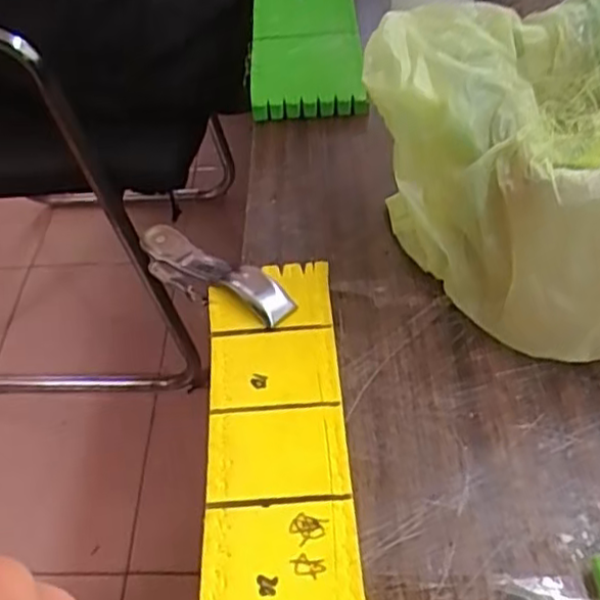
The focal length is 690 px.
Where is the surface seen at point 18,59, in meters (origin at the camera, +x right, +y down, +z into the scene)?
(-0.316, -0.270, 0.753)

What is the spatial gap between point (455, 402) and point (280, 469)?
8.6 centimetres

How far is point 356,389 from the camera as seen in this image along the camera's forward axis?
31.6 cm

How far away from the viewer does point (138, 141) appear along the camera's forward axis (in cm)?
97.6

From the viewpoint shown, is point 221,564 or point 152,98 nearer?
point 221,564

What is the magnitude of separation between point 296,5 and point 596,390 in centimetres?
41.1

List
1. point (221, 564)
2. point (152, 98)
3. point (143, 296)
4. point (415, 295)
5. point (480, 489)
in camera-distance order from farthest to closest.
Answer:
point (143, 296) → point (152, 98) → point (415, 295) → point (480, 489) → point (221, 564)

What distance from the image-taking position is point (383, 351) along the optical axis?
33.0cm

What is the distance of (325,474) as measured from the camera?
275 mm

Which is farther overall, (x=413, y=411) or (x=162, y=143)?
(x=162, y=143)

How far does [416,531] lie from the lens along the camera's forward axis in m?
0.272

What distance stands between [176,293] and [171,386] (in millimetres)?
163

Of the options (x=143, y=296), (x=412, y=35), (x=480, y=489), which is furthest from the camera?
(x=143, y=296)

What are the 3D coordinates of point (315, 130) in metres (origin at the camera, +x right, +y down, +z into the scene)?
(0.010, -0.116, 0.471)

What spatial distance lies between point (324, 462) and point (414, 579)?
0.175ft

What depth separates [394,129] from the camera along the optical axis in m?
0.319

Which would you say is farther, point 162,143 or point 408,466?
point 162,143

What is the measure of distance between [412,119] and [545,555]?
185 mm

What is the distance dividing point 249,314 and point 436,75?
0.138 metres

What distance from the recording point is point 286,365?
31.2cm

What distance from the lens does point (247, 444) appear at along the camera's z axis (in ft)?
0.940

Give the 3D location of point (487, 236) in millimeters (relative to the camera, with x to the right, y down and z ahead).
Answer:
(80, -27, 301)

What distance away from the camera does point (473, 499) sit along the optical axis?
0.280 meters
